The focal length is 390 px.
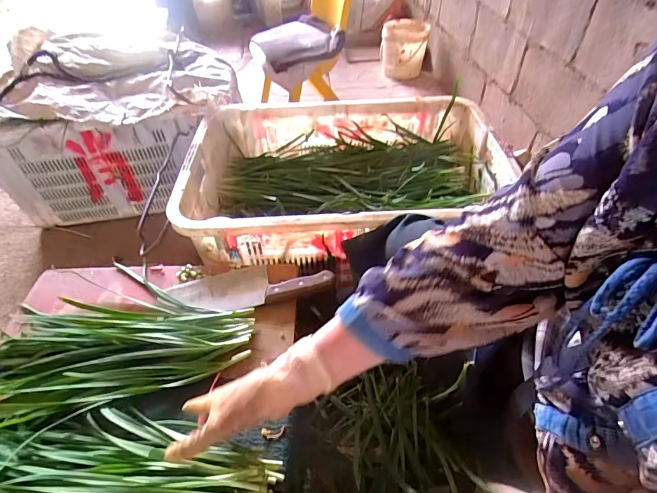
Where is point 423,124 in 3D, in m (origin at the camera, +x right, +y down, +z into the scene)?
(0.270, -0.345, 1.131)

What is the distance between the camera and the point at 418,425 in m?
0.630

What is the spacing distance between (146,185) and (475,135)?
3.314 feet

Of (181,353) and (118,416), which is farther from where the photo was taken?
(181,353)

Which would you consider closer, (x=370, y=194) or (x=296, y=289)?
(x=296, y=289)

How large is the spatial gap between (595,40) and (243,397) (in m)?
1.357

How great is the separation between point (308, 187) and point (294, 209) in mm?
70

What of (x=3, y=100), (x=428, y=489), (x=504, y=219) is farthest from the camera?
(x=3, y=100)

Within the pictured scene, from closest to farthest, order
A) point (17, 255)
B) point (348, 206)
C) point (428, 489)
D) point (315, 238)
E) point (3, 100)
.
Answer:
point (428, 489)
point (315, 238)
point (348, 206)
point (3, 100)
point (17, 255)

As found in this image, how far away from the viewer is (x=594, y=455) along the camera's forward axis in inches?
12.47

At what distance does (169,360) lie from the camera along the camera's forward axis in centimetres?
55.4

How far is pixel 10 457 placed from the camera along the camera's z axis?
458 millimetres

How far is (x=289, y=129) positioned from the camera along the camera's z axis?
3.641 feet

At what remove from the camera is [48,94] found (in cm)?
106.8

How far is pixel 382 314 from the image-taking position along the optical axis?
0.349 meters

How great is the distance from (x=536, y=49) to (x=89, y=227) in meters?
1.701

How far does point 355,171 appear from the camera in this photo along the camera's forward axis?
103.1 centimetres

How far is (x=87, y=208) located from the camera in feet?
4.290

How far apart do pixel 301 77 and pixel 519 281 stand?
1.462 metres

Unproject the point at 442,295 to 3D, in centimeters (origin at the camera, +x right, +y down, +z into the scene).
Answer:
(10.1, 4.4, 34.3)

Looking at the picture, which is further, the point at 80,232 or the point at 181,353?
the point at 80,232

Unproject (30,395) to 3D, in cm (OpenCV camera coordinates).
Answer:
(-41.5, 20.8, 52.1)

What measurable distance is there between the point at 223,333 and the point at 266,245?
23.5 centimetres
